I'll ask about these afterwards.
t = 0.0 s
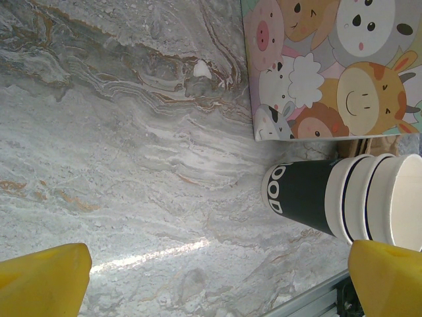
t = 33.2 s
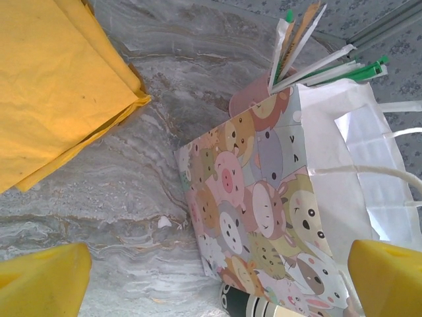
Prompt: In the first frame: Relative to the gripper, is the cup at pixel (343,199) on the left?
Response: no

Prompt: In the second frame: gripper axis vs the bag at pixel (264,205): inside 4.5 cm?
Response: no

